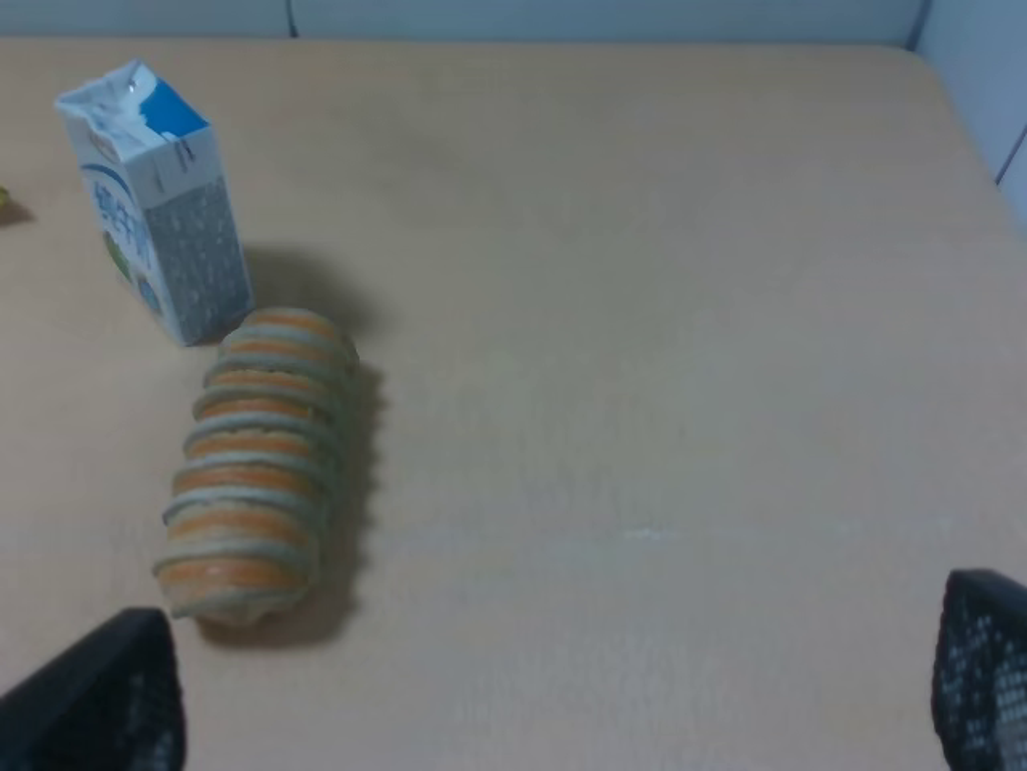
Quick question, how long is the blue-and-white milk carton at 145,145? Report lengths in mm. 134 millimetres
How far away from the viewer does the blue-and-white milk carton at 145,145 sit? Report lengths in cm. 39.5 centimetres
